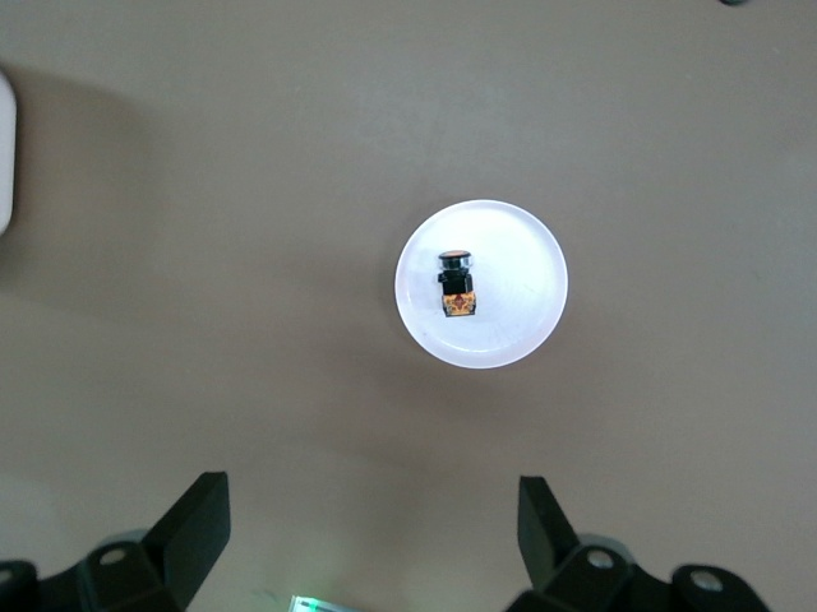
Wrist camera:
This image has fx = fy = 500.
> Where along the depth axis is the switch @ (456, 284), counting from the camera?
A: 5.231 m
B: 2.428 m
C: 1.127 m
D: 0.523 m
D
> Is the gripper going to be short of the plate @ (524, 287) even after moving 0.2 m in the direction it points?
A: No
B: Yes
B
> Please give the horizontal and the vertical move that line up the jaws with the switch @ (456, 284).
A: left by 0.061 m and down by 0.042 m
B: left by 0.061 m and up by 0.042 m
C: right by 0.061 m and down by 0.042 m
D: right by 0.061 m and up by 0.042 m
D
> Does the end effector need a leftward or rightward shift to align with the plate @ (524, 287)?
A: right
B: left
A
> In camera terms, does the TCP go up or down to point at the plate @ (524, 287)?
A: down
B: up
B
